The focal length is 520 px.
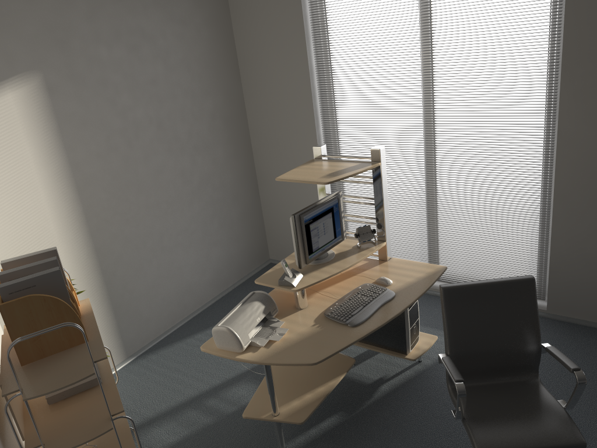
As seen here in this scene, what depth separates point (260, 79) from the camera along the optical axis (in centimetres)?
486

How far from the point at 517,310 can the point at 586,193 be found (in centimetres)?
145

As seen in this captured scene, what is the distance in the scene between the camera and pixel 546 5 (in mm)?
3396

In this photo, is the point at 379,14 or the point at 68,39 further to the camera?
the point at 379,14

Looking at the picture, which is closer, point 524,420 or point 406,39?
point 524,420

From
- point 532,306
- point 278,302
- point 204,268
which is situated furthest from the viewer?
point 204,268

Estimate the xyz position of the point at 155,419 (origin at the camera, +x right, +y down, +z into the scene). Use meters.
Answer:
(-0.99, 1.35, 3.57)

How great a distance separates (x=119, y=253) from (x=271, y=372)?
1793 millimetres

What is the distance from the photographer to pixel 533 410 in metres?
2.50

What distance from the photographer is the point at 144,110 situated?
4.12m

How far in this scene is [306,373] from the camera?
11.1 ft

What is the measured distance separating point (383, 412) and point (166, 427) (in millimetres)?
1456

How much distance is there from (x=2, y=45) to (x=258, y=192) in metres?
2.73

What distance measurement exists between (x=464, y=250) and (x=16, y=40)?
3653 millimetres

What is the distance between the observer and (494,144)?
392 cm

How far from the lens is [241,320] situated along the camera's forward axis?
2968 mm

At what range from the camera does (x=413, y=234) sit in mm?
4616

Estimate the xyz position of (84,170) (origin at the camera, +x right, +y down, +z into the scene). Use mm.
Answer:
(-1550, -391, 3751)

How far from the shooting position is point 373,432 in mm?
3219

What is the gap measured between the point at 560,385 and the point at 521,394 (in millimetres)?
940

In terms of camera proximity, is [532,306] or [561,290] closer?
[532,306]

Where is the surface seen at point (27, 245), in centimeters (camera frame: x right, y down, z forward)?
(-182, 14, 347)

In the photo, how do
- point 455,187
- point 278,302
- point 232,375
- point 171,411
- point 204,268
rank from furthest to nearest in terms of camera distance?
point 204,268 → point 455,187 → point 232,375 → point 171,411 → point 278,302
